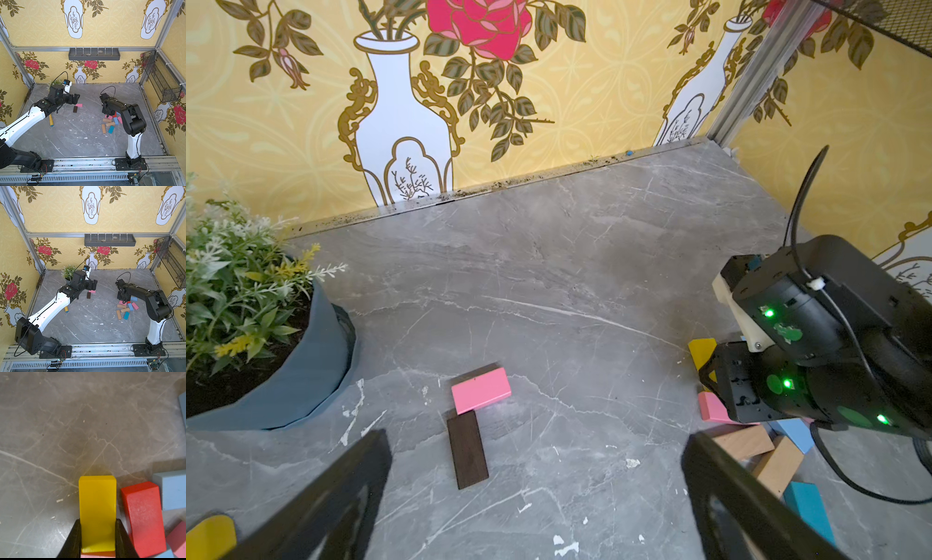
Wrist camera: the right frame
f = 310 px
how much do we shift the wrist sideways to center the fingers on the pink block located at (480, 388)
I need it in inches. Probably 2.1 inches left.
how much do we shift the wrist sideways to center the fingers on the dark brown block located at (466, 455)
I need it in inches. Probably 2.4 inches left.
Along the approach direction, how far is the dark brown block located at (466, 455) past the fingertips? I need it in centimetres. Approximately 13.3 centimetres.
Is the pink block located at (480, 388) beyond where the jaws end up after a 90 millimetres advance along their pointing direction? Yes
